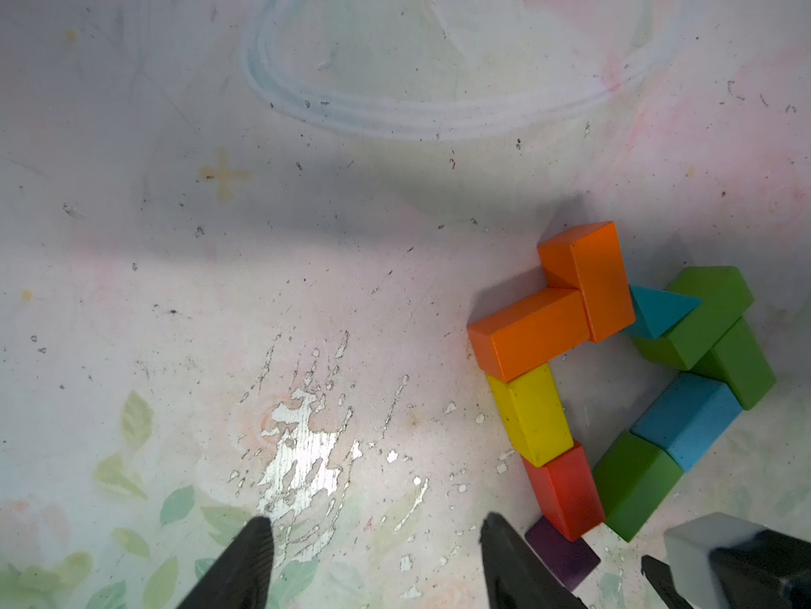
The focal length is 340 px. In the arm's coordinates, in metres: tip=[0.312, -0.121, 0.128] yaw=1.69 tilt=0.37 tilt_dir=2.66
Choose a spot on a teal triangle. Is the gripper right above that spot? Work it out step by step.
Teal triangle: pixel (661, 311)
Spot straight below the gripper: (337, 376)
Offset right in the image ≈ 0.195 m
Offset up in the image ≈ 0.034 m
Image right, in the arm's axes = (cos(yaw), sin(yaw)) = (cos(1.69), sin(1.69)) = (-0.119, 0.993)
Image up, in the arm's axes = (-sin(yaw), cos(yaw)) = (-0.993, -0.119)
Move = offset right × image right + offset up × image up = 0.195 × (-0.119, 0.993) + 0.034 × (-0.993, -0.119) = (-0.057, 0.190) m
New position = tip + move = (0.312, -0.121) + (-0.057, 0.190) = (0.255, 0.069) m
Distance to move = √((-0.057)² + 0.190²) = 0.198 m
Lined up (within 0.02 m)? 0.198 ≥ 0.02, so no
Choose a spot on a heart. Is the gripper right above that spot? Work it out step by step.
Heart: pixel (585, 400)
Spot straight below the gripper: (337, 376)
Offset right in the image ≈ 0.178 m
Offset up in the image ≈ -0.030 m
Image right, in the arm's axes = (cos(yaw), sin(yaw)) = (cos(1.69), sin(1.69)) = (-0.119, 0.993)
Image up, in the arm's axes = (-sin(yaw), cos(yaw)) = (-0.993, -0.119)
Move = offset right × image right + offset up × image up = 0.178 × (-0.119, 0.993) + (-0.030) × (-0.993, -0.119) = (0.009, 0.180) m
New position = tip + move = (0.312, -0.121) + (0.009, 0.180) = (0.321, 0.059) m
Distance to move = √(0.009² + 0.180²) = 0.180 m
Lined up (within 0.02 m)? 0.180 ≥ 0.02, so no
